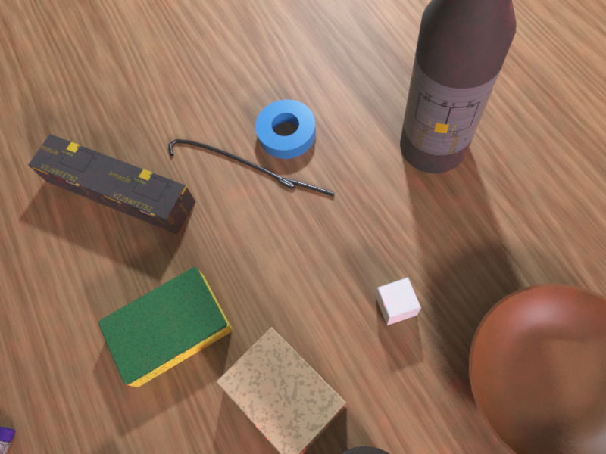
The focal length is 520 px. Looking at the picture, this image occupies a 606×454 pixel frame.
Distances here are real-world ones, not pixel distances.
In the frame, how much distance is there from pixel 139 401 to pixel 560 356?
40.7 cm

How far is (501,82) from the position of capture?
2.051 ft

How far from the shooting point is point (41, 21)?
0.721m

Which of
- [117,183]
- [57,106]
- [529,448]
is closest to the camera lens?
[529,448]

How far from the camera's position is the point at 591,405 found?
1.562ft

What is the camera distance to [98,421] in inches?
19.99

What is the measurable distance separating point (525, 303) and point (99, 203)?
0.468m

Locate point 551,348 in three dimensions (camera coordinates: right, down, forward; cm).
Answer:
(23.6, 11.6, 49.8)

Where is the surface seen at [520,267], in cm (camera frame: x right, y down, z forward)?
(22.3, 4.1, 53.5)

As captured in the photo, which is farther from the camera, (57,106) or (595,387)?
(57,106)

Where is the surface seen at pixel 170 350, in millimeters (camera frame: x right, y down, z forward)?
(-127, 118, 499)

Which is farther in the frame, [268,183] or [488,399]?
[268,183]

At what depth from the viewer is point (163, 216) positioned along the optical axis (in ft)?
1.782

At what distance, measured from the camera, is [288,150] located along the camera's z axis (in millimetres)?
590

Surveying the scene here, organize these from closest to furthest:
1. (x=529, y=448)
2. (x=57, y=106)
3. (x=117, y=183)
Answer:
(x=529, y=448) < (x=117, y=183) < (x=57, y=106)

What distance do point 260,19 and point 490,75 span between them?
1.191ft

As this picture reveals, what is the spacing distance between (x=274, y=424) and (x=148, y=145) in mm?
357

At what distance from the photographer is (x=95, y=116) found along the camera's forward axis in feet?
2.135

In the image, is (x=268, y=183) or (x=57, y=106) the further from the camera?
(x=57, y=106)

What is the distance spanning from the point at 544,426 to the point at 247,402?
26.9cm

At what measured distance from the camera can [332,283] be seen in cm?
54.4

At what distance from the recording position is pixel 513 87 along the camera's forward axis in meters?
0.621

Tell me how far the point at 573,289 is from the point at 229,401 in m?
0.341
